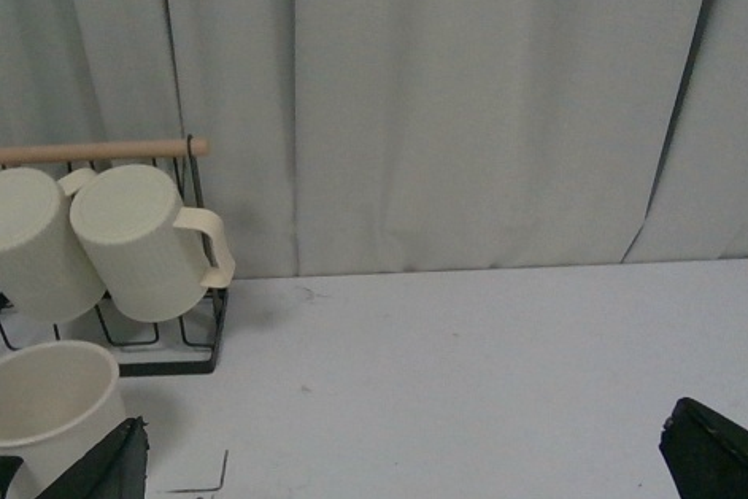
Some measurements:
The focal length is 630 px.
After going 9 inches forward, am I still short of the cup near column 134, row 228?
(A) Yes (B) No
Answer: (A) Yes
So is the cup near column 134, row 228 left of the fingers, or right of them?
(A) right (B) left
Answer: (B) left
